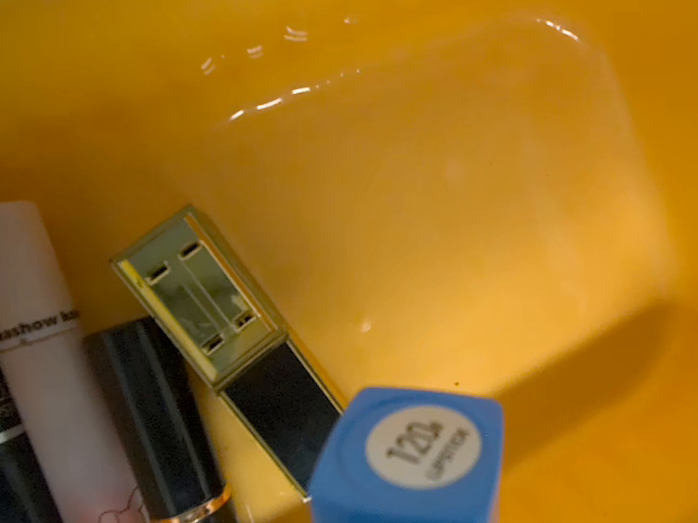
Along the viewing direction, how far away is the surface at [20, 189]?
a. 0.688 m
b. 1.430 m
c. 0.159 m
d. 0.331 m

c.

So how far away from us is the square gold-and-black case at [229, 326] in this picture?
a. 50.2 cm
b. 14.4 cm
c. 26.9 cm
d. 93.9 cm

b.

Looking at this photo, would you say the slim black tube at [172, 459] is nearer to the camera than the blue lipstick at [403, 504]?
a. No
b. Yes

a.

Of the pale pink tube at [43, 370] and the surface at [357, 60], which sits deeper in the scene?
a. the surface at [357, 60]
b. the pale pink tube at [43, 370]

a.

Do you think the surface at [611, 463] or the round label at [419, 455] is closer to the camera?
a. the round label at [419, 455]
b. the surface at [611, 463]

a.

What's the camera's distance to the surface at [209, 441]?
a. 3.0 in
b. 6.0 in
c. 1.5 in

b.

